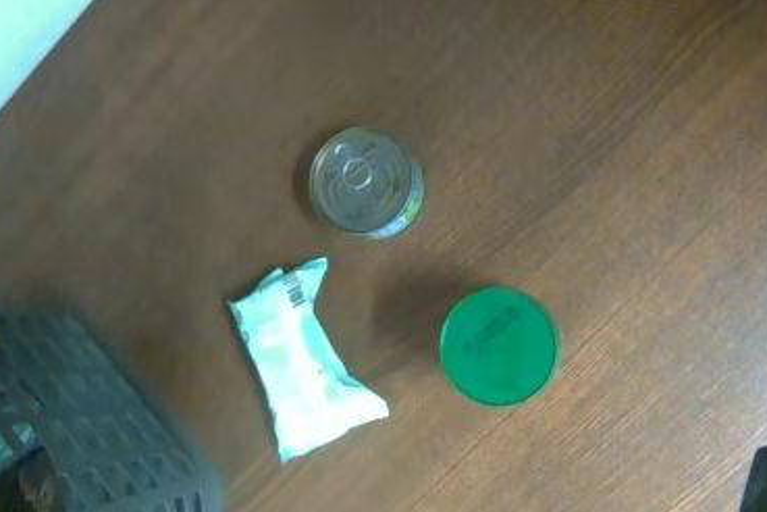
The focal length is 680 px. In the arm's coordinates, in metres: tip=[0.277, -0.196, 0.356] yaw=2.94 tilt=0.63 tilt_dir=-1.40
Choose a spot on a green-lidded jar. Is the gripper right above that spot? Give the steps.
Green-lidded jar: at (501, 331)
Where the gripper would land: (541, 378)
Offset right in the picture ~ -0.021 m
Offset up in the picture ~ 0.025 m
Picture right, in the arm's axes = (cos(yaw), sin(yaw)) = (cos(2.94), sin(2.94)) = (-0.980, 0.200)
Picture up, in the arm's axes = (-sin(yaw), cos(yaw)) = (-0.200, -0.980)
Move = offset right * picture right + offset up * picture up = -0.021 * (-0.980, 0.200) + 0.025 * (-0.200, -0.980) = (0.016, -0.029) m
New position = tip + move = (0.277, -0.196) + (0.016, -0.029) = (0.293, -0.225) m
Distance to move = sqrt(0.016**2 + (-0.029)**2) = 0.033 m
Lined up (within 0.02 m)? 0.033 >= 0.02, so no
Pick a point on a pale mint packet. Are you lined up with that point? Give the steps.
Pale mint packet: at (321, 402)
Where the gripper would land: (541, 378)
Offset right in the picture ~ -0.149 m
Offset up in the picture ~ -0.022 m
Picture right, in the arm's axes = (cos(yaw), sin(yaw)) = (cos(2.94), sin(2.94)) = (-0.980, 0.200)
Picture up, in the arm's axes = (-sin(yaw), cos(yaw)) = (-0.200, -0.980)
Move = offset right * picture right + offset up * picture up = -0.149 * (-0.980, 0.200) + (-0.022) * (-0.200, -0.980) = (0.150, -0.008) m
New position = tip + move = (0.277, -0.196) + (0.150, -0.008) = (0.427, -0.204) m
Distance to move = sqrt(0.150**2 + (-0.008)**2) = 0.150 m
Lined up (within 0.02 m)? 0.150 >= 0.02, so no
